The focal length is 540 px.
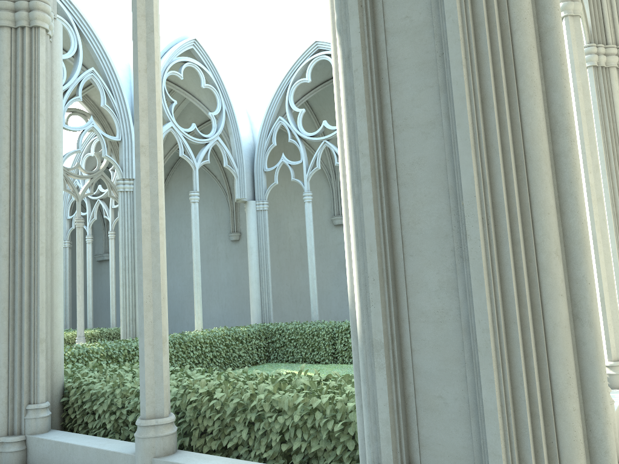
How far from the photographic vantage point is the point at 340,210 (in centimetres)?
1738

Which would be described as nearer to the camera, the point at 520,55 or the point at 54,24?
the point at 520,55

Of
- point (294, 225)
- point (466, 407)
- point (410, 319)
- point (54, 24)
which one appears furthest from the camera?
point (294, 225)

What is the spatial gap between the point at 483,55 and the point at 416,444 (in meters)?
1.49

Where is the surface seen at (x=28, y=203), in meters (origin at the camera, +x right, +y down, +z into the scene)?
(-2.22, -0.22, 4.24)

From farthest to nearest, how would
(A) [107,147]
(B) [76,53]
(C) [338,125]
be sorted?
(A) [107,147] → (B) [76,53] → (C) [338,125]

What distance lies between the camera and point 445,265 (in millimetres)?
2035

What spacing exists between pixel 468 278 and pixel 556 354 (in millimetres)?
404

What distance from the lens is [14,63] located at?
4.39 m

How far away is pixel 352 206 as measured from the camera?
242 centimetres

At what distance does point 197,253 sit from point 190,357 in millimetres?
2602

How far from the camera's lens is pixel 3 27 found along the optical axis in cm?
439

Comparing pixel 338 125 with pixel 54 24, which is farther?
pixel 54 24

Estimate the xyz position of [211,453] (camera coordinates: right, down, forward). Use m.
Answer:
(-0.65, 1.48, 3.57)

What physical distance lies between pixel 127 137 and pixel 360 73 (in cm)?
955

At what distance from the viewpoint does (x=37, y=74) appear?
14.4 feet

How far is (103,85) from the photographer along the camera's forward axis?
1058 cm

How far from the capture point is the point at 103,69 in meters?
10.6

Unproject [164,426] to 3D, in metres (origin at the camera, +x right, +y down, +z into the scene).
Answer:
(-0.88, 1.17, 3.23)

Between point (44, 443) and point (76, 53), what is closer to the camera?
point (44, 443)

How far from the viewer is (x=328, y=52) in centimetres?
1304

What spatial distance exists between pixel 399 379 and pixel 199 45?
1226 centimetres

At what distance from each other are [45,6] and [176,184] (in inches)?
713
